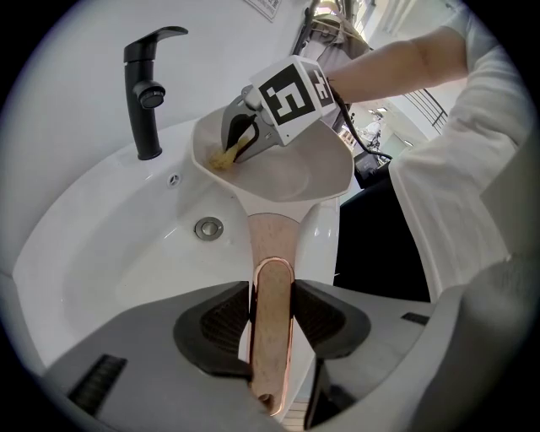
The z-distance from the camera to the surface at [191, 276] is 188 millimetres.
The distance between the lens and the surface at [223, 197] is 295 millimetres.
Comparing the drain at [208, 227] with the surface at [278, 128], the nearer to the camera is the surface at [278, 128].
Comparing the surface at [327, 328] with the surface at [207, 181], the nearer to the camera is the surface at [327, 328].
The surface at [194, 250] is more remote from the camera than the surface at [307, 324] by 146 millimetres.
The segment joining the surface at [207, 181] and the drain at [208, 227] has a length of 103 millimetres.
